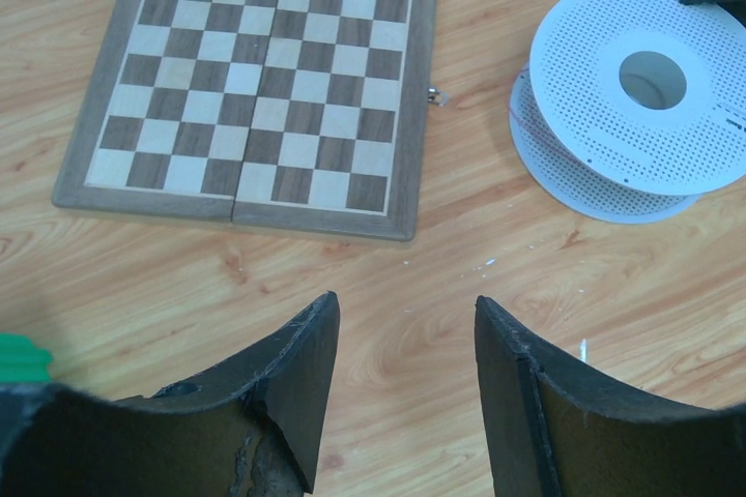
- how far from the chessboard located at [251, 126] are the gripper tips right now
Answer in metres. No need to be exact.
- 0.28 m
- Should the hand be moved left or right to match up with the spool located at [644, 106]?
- Right
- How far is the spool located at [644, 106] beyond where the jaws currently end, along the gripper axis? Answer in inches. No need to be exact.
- 10 in
